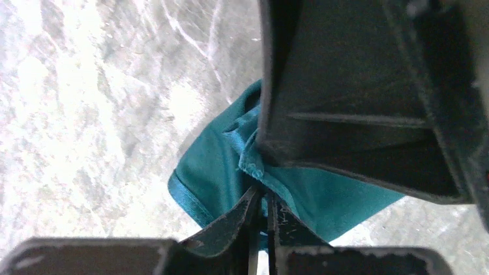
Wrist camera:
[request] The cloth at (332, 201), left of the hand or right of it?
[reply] right
